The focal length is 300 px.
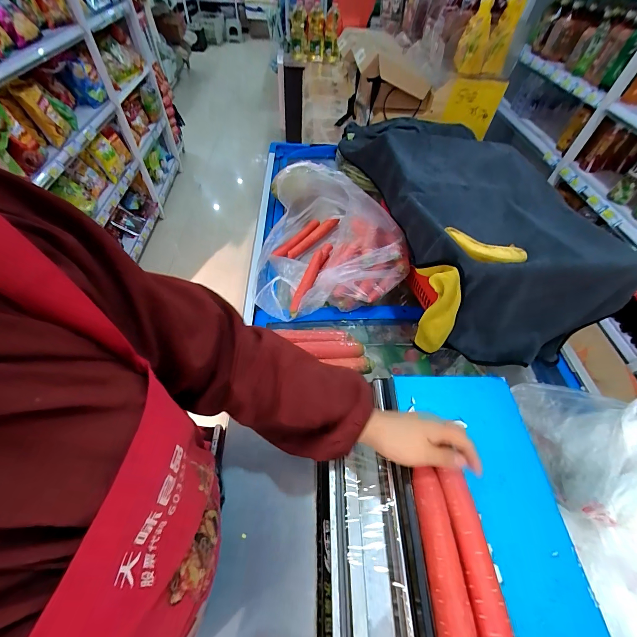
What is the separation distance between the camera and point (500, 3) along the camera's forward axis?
1017 mm

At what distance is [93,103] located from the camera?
1677 millimetres

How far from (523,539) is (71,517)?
432 mm

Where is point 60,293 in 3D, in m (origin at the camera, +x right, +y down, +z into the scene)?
(-0.153, -0.015, 0.176)

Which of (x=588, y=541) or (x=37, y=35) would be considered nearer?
(x=588, y=541)

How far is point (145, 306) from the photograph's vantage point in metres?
0.232

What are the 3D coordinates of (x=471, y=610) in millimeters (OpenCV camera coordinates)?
(145, 277, 282)

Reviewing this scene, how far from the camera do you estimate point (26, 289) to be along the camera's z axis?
0.166 metres

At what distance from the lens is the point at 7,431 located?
0.135 metres

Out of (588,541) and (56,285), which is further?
(588,541)

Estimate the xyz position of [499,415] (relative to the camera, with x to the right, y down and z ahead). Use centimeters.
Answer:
(25.8, 13.8, 42.4)

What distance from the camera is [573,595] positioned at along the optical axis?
30.9cm

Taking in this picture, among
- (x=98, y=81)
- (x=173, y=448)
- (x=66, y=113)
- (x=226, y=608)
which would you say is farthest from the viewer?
(x=98, y=81)

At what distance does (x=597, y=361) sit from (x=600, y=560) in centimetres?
59.2

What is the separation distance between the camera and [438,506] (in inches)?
13.02

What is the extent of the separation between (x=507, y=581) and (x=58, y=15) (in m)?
2.375

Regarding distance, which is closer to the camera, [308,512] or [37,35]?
[308,512]

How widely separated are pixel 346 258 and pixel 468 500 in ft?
1.899

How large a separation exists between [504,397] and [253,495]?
39.1 cm

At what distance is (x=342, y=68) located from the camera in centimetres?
205.6

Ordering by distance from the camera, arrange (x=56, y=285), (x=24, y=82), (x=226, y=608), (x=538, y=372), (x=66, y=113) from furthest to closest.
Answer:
(x=66, y=113) > (x=24, y=82) > (x=538, y=372) > (x=226, y=608) > (x=56, y=285)

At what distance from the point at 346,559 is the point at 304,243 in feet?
2.679

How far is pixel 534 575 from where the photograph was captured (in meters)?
0.320
